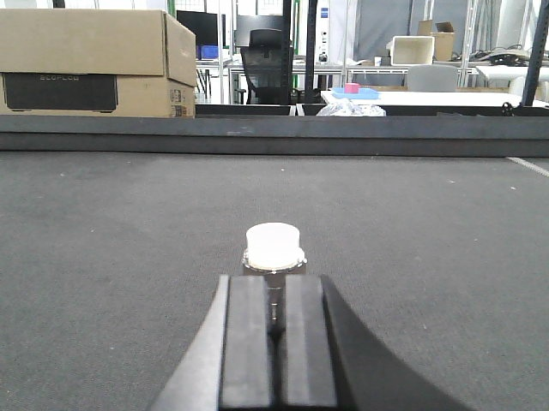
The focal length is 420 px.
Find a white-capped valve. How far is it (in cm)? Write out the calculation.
Pixel: (272, 247)
Edges: (246, 247), (301, 247)
Apparent span = 301 - 246 = 55 px
Real span ~ 4.2 cm
Depth = focal length * real span / apparent span = 420 * 4.2 / 55 = 32.1 cm
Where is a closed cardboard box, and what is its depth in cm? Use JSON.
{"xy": [86, 60], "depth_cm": 90.3}
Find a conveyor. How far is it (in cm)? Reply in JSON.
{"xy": [112, 230], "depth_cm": 56.3}
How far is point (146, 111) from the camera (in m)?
0.933
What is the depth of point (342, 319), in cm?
9.2
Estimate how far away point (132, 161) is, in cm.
87.3
